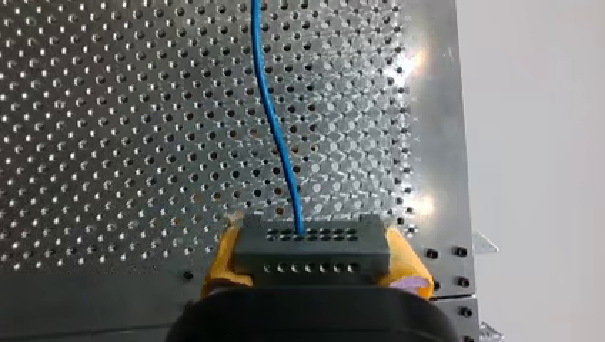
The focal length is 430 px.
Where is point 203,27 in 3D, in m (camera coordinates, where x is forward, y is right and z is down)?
(0.418, -0.098, -0.151)

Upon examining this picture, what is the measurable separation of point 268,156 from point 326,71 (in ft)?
0.33

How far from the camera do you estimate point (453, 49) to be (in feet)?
1.41

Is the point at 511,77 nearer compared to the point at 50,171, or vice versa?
the point at 50,171

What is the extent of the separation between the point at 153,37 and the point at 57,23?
9.0 cm

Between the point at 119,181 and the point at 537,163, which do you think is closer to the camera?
the point at 119,181

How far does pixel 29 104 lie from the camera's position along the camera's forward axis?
16.12 inches

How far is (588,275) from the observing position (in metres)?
0.46

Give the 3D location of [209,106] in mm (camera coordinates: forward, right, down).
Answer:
(418, -93, -75)

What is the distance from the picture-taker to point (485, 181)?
44.7 centimetres

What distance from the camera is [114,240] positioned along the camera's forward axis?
0.41m

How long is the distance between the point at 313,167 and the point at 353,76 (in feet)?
0.32

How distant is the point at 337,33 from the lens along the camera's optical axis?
42.5cm

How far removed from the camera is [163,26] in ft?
1.36

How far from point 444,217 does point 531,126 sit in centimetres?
13.3

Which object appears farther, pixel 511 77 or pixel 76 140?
pixel 511 77

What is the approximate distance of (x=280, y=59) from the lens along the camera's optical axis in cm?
42.5
